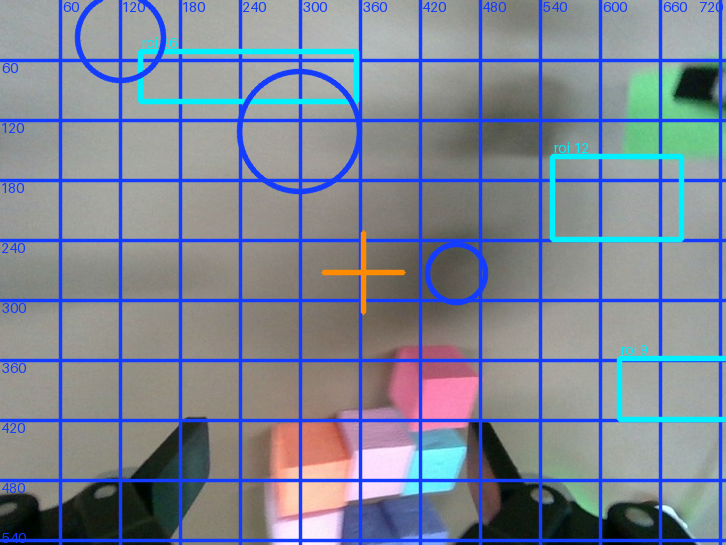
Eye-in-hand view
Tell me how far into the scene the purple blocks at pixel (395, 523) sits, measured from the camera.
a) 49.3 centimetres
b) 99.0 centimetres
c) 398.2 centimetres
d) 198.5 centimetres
a)
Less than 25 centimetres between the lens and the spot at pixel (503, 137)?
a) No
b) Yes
a)
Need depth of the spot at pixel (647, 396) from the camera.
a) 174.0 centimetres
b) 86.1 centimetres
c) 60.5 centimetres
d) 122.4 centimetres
c)
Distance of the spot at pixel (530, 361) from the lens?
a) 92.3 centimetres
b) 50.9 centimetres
b)
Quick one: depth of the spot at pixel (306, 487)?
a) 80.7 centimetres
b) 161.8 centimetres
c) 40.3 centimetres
c)
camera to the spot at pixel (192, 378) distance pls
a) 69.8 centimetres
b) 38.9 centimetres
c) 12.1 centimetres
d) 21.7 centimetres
b)
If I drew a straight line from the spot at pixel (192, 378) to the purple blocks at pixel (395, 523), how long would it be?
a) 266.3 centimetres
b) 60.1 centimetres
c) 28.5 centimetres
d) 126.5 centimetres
c)
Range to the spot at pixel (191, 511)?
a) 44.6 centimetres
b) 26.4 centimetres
a)
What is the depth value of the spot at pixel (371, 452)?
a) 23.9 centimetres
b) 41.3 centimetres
b)
